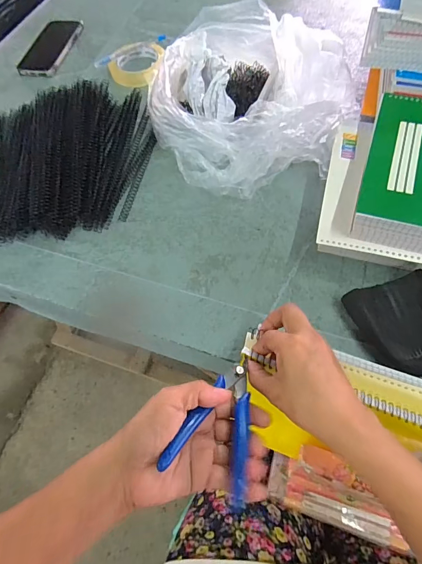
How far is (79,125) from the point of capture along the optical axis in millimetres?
571

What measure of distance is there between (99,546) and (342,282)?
1141 millimetres

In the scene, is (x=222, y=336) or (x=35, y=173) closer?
(x=222, y=336)

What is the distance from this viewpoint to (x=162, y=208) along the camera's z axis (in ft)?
1.695

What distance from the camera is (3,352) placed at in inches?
54.01

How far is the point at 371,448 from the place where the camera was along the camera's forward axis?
0.262m

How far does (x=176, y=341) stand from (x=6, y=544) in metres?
0.226

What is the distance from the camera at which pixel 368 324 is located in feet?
1.251

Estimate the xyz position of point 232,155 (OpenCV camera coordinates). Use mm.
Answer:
(31, -176, 492)

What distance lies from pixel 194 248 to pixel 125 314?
0.404 ft

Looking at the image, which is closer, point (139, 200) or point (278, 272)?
point (278, 272)

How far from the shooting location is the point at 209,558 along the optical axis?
0.433m

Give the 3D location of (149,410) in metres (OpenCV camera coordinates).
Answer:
(-0.047, 0.099, 0.277)

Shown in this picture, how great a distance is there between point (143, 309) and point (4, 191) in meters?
0.286

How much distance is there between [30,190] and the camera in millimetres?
512

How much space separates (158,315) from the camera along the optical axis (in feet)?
1.442

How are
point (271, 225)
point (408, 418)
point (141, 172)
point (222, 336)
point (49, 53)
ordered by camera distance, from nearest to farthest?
point (408, 418) → point (222, 336) → point (271, 225) → point (141, 172) → point (49, 53)

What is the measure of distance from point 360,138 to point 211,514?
0.528 metres

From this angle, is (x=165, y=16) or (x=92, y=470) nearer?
(x=92, y=470)

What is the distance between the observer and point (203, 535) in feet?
1.495

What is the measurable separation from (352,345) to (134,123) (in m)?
0.485

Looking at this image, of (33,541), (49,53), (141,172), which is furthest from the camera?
(49,53)

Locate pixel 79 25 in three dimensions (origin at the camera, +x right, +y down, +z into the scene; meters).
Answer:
(-0.281, -0.551, 0.766)
